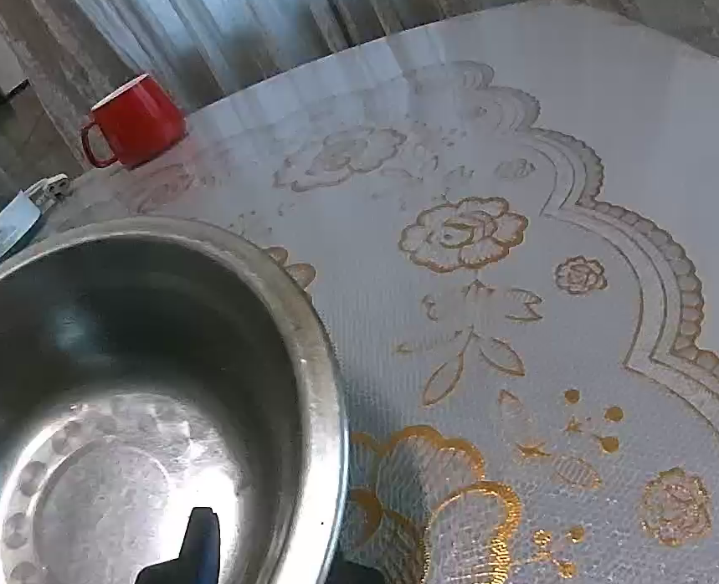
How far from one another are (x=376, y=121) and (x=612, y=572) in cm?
32.3

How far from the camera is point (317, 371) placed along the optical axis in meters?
0.110

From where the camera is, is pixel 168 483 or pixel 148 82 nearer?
pixel 168 483

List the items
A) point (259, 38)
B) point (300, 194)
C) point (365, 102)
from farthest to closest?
point (259, 38), point (365, 102), point (300, 194)

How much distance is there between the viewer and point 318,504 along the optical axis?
90 mm

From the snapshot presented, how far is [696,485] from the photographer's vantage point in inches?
4.23

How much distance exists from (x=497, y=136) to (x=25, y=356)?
264 mm

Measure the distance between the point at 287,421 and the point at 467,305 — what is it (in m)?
0.093

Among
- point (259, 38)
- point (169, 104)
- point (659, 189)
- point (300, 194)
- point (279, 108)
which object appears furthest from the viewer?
point (259, 38)

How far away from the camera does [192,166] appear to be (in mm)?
442

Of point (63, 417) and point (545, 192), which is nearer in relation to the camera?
point (63, 417)

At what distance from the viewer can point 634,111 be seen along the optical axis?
26.4cm

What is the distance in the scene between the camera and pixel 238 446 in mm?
148

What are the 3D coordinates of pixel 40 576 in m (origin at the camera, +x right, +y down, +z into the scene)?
(-0.106, 0.094, 0.129)

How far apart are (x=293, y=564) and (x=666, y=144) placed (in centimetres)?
26.3

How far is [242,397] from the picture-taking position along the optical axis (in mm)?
148

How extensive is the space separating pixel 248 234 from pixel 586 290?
190 millimetres

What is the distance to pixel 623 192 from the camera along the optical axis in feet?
0.688

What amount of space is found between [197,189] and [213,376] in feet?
0.880

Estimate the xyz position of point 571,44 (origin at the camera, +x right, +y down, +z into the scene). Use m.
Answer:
(0.190, -0.219, 0.385)

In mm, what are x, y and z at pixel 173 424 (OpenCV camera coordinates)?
(-63, 44, 162)

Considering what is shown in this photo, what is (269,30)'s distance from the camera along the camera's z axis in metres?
1.478

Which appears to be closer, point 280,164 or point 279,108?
point 280,164
